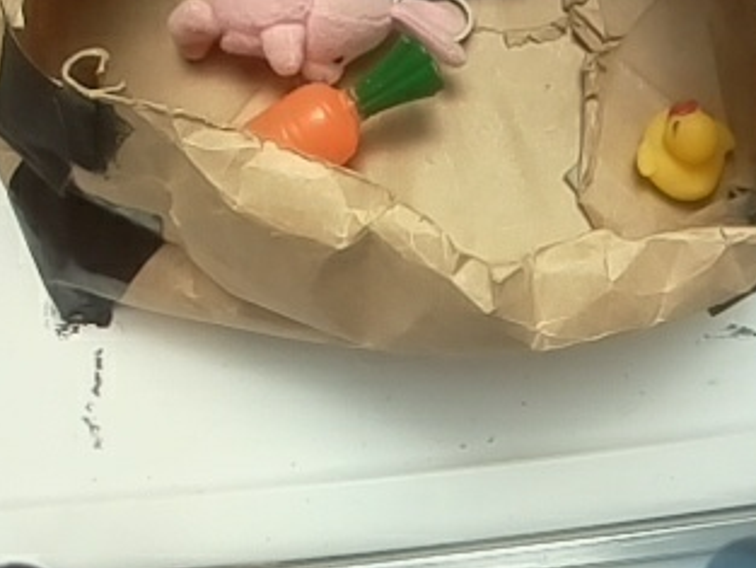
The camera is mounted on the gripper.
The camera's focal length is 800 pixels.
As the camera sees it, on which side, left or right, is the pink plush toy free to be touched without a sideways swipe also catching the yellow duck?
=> Left.
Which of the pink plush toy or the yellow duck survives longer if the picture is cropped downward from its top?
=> The yellow duck.
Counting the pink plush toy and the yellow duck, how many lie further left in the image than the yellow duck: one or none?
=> One.
